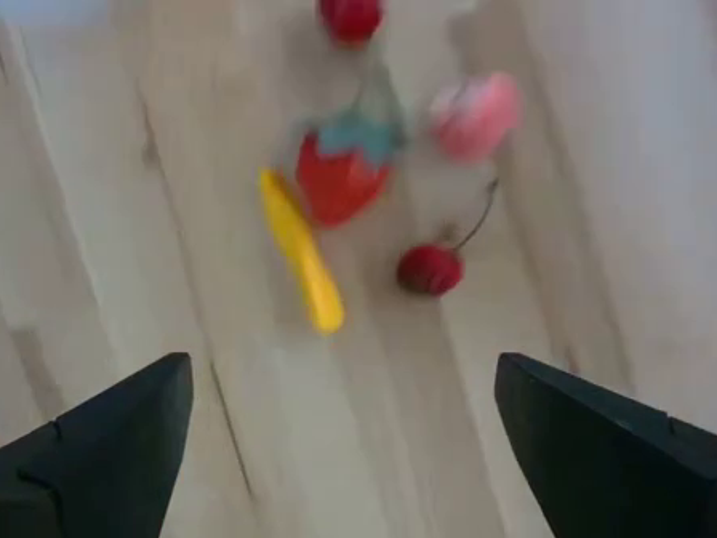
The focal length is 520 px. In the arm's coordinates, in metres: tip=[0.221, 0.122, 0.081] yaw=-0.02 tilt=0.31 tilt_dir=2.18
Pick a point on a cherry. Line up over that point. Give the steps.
Cherry: pixel (429, 268)
Spot straight below the gripper: (382, 309)
Gap right in the image ≈ 0.018 m
Gap up in the image ≈ 0.017 m
Image right, in the arm's axes = (cos(yaw), sin(yaw)) = (cos(-0.02), sin(-0.02)) = (1.000, -0.020)
Image up, in the arm's axes = (-sin(yaw), cos(yaw)) = (0.020, 1.000)
Move = gap right · image right + gap up · image up = 0.018 · (1.000, -0.020) + 0.017 · (0.020, 1.000) = (0.018, 0.017) m
Target = tip + move = (0.221, 0.122) + (0.018, 0.017) = (0.239, 0.139) m
Distance to move = √(0.018² + 0.017²) = 0.025 m
Lined up before moving (within 0.02 m)? 0.025 ≥ 0.02, so no
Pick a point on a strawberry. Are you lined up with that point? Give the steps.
Strawberry: pixel (341, 173)
Spot straight below the gripper: (382, 309)
Gap right in the image ≈ -0.012 m
Gap up in the image ≈ 0.048 m
Image right, in the arm's axes = (cos(yaw), sin(yaw)) = (cos(-0.02), sin(-0.02)) = (1.000, -0.020)
Image up, in the arm's axes = (-sin(yaw), cos(yaw)) = (0.020, 1.000)
Move = gap right · image right + gap up · image up = -0.012 · (1.000, -0.020) + 0.048 · (0.020, 1.000) = (-0.011, 0.048) m
Target = tip + move = (0.221, 0.122) + (-0.011, 0.048) = (0.210, 0.170) m
Distance to move = √((-0.011)² + 0.048²) = 0.049 m
Lined up (within 0.02 m)? 0.049 ≥ 0.02, so no
